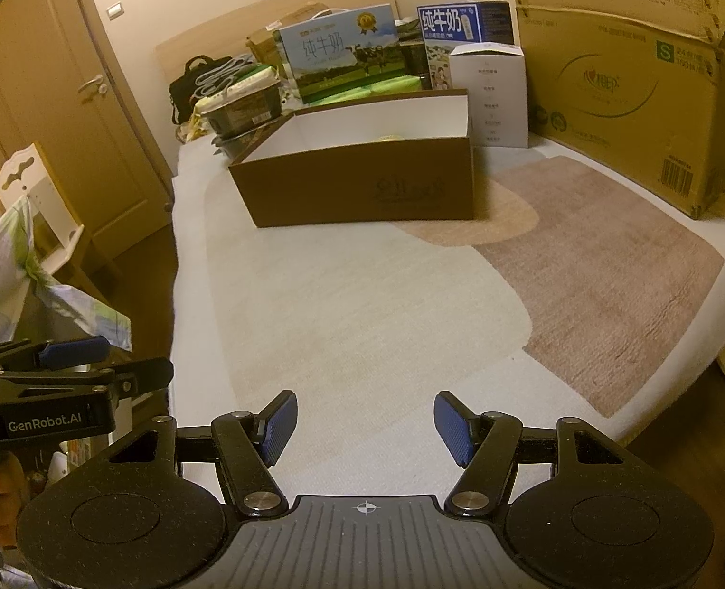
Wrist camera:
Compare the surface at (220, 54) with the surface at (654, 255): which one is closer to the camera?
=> The surface at (654, 255)
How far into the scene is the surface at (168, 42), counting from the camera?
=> Approximately 1.26m
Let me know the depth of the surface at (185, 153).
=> Approximately 1.11m
